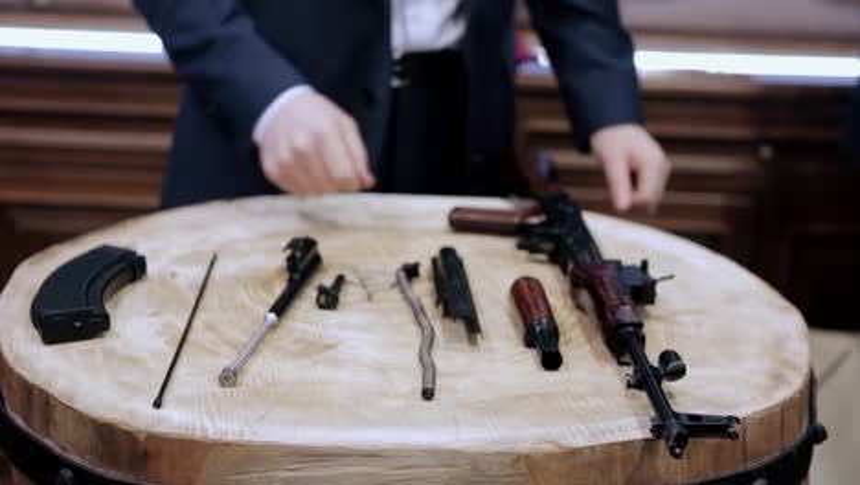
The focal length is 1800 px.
<question>distance pixel (x=182, y=6) and pixel (x=384, y=278)
Report lengths in m. Use a full sentence.</question>
<answer>The straight-line distance between pixel (x=182, y=6) and pixel (x=384, y=278) is 0.6 m.</answer>
<question>I need to know: is pixel (x=182, y=6) nearer the camera than pixel (x=664, y=327) is?</question>
<answer>no</answer>
<question>Give the 3D distance separating the bolt carrier at (x=294, y=283) and pixel (x=664, y=327). Report lengths in m. Use a full sentence.</question>
<answer>The Euclidean distance from the bolt carrier at (x=294, y=283) to pixel (x=664, y=327) measures 0.5 m.</answer>
